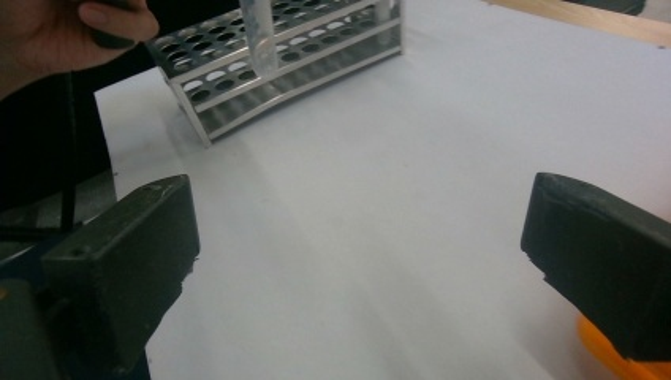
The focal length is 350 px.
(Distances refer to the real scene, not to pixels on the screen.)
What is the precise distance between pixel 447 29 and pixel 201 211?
0.354 meters

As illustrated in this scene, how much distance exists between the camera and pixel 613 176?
0.758ft

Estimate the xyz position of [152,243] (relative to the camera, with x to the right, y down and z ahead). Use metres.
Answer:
(-0.037, 0.011, 0.070)

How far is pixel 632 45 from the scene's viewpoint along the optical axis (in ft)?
1.094

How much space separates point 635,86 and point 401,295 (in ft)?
0.918

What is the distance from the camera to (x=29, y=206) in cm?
132.4

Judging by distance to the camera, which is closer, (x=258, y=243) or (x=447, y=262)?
(x=447, y=262)

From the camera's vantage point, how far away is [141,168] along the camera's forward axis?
320mm

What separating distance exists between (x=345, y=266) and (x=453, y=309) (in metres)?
0.067

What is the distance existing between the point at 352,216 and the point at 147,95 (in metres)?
0.326

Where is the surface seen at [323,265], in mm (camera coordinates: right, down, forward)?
(-7, 48, 219)

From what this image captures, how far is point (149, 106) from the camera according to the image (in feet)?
1.309

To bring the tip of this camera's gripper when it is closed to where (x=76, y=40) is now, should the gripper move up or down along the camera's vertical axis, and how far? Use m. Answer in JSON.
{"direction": "up", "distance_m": 0.103}

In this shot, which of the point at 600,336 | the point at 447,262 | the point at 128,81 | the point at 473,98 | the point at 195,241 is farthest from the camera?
the point at 128,81

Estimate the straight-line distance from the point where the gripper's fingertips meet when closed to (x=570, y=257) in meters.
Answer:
0.058

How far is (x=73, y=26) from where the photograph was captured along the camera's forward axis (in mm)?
219

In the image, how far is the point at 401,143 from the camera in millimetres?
288

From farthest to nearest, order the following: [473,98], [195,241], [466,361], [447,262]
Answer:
[473,98]
[447,262]
[466,361]
[195,241]

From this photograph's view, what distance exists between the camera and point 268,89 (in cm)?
34.0

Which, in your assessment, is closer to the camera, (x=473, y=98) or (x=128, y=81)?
(x=473, y=98)

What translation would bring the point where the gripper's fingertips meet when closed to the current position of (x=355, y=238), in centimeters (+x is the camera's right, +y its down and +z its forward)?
(0.5, 2.6, 11.7)

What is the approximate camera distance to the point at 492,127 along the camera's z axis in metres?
0.283

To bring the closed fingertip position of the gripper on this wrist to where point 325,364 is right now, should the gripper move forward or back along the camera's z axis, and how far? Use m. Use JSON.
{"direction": "forward", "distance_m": 0.065}

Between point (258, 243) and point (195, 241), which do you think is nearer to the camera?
point (195, 241)

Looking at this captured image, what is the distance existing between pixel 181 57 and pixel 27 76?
0.352 ft

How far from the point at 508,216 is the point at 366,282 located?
10.3 cm

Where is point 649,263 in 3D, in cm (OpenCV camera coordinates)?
(5.5, 1.3, 5.9)
